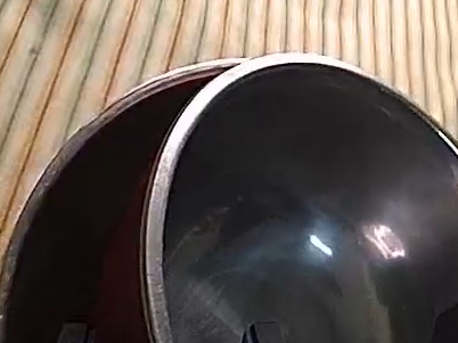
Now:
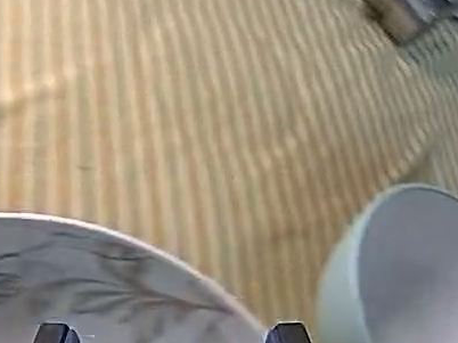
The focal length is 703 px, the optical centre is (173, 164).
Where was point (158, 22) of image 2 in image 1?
out of view
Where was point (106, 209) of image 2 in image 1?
out of view
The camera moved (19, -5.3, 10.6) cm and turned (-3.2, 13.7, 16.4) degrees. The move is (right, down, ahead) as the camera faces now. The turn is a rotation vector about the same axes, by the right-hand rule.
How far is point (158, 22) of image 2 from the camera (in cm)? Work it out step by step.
Same point in image 1: out of view, so can't triangulate
Estimated depth ≈ 34.5 cm
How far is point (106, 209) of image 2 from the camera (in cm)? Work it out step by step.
Same point in image 1: out of view, so can't triangulate
Estimated depth ≈ 27.1 cm
